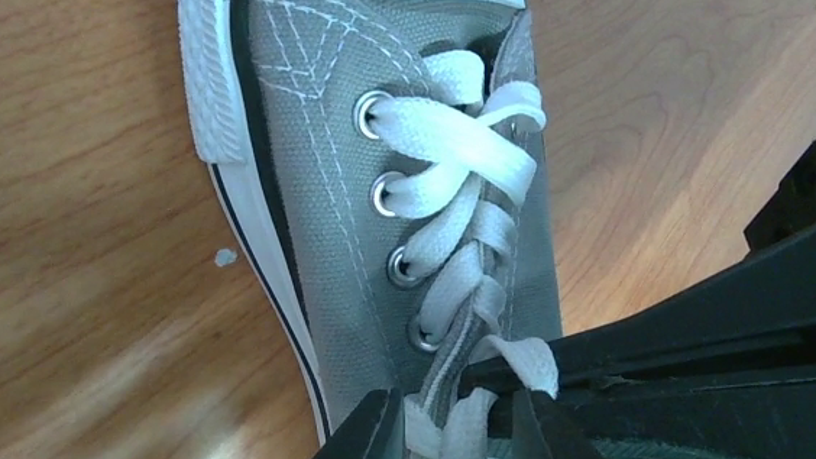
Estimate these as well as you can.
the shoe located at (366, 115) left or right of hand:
left
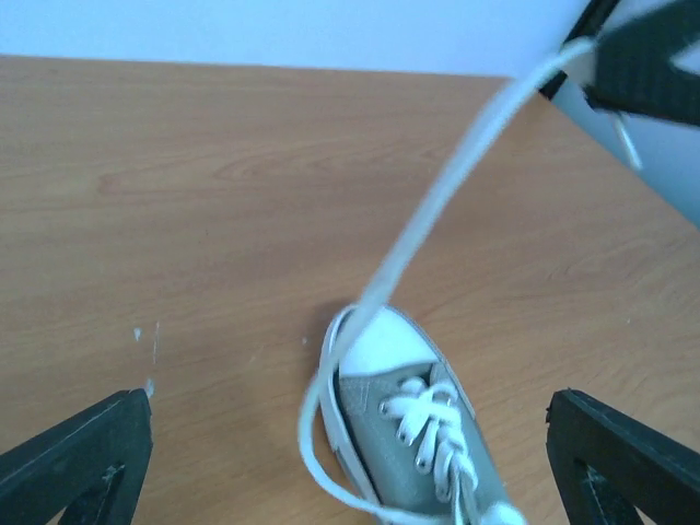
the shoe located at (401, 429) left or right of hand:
right
